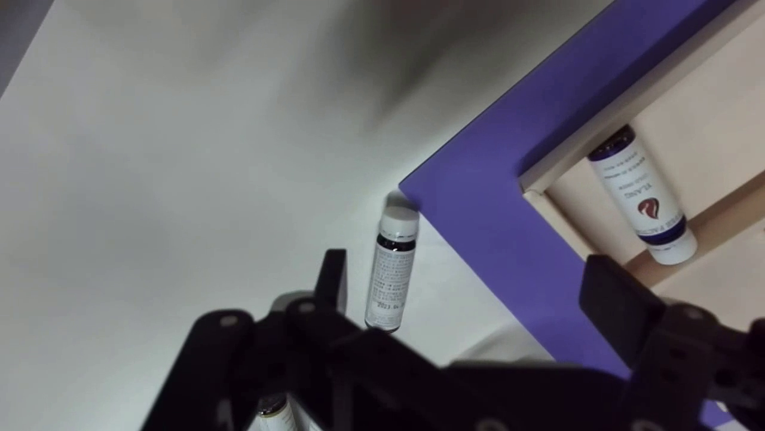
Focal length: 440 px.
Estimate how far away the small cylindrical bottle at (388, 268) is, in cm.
26.6
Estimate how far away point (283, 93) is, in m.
0.249
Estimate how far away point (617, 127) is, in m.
0.216
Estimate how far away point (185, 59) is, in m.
0.250
